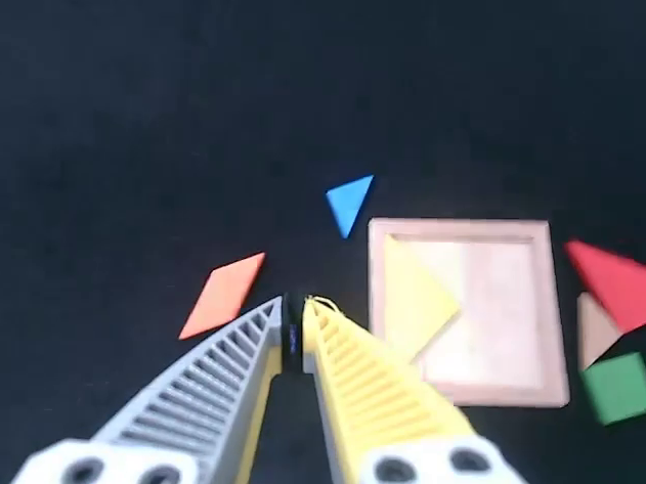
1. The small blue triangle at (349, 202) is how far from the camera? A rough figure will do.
That's 32 centimetres.
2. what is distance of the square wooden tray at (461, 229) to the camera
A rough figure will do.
The depth is 32 centimetres.
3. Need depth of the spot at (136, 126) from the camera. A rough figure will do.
34 centimetres, roughly.
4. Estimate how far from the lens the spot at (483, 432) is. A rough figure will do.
About 30 centimetres from the camera.
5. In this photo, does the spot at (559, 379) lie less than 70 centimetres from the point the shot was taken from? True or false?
True
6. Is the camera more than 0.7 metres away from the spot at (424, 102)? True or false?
False
